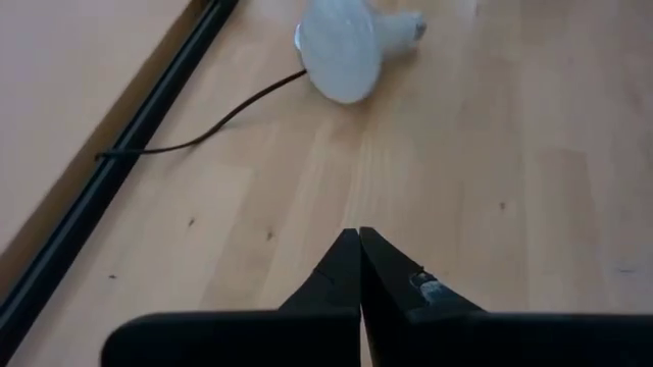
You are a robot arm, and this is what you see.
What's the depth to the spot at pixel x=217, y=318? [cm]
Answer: 3.5
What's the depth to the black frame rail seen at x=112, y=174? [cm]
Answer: 30.4
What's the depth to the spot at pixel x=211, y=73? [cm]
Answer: 37.3
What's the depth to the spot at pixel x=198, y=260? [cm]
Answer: 25.6
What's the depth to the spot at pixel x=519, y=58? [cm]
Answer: 30.9
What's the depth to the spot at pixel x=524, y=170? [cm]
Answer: 25.0
